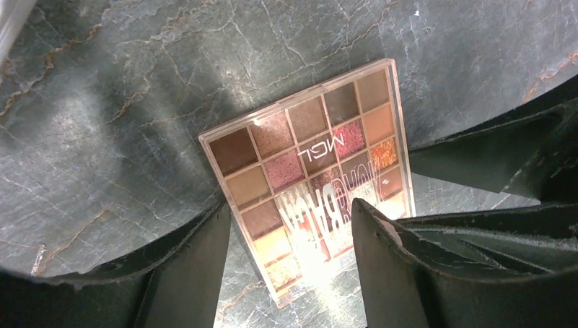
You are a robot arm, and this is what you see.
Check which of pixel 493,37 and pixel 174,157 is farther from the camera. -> pixel 493,37
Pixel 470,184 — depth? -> 17.8 cm
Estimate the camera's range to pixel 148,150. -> 13.1 cm
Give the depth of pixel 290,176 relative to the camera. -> 15.8 cm
